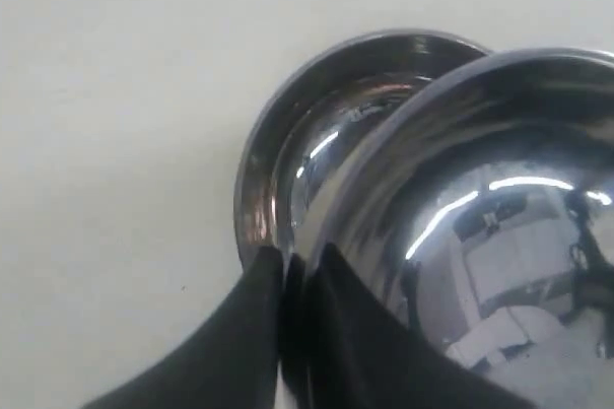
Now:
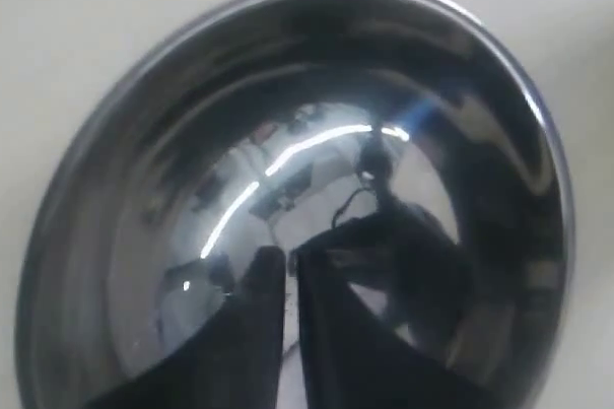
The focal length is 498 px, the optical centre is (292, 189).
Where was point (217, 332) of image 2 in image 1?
on the gripper
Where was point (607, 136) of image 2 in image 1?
out of view
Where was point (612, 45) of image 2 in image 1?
out of view
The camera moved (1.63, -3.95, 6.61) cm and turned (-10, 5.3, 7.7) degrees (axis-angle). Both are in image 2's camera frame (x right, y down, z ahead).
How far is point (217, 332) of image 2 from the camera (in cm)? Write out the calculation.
Match in image 1: it moves with the camera, so can't triangulate
Estimated depth ≈ 8.4 cm
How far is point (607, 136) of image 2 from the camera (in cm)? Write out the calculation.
Match in image 1: out of view, so can't triangulate
Estimated depth ≈ 22.8 cm
